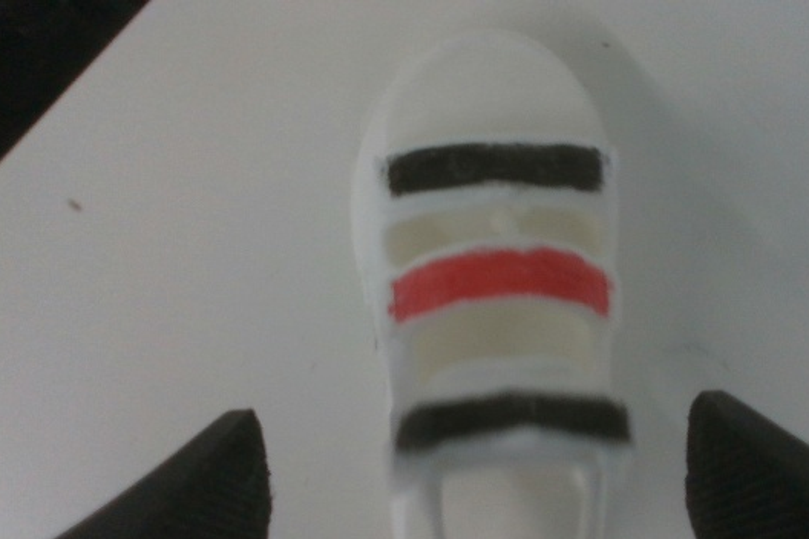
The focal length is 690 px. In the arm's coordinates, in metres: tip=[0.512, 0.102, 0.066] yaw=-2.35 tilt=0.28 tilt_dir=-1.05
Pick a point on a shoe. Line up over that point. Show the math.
Shoe: pixel (497, 291)
Where the gripper would land: (487, 435)
Offset right in the picture ~ 0.004 m
Offset up in the picture ~ 0.025 m
Picture right, in the arm's axes = (cos(yaw), sin(yaw)) = (cos(-2.35), sin(-2.35)) = (-0.703, -0.711)
Picture up, in the arm's axes = (-sin(yaw), cos(yaw)) = (0.711, -0.703)
Move = offset right * picture right + offset up * picture up = 0.004 * (-0.703, -0.711) + 0.025 * (0.711, -0.703) = (0.015, -0.020) m
Target = tip + move = (0.512, 0.102) + (0.015, -0.020) = (0.527, 0.082) m
Length of the move = sqrt(0.015**2 + (-0.020)**2) = 0.025 m
Already lined up (within 0.02 m)? 0.025 >= 0.02, so no
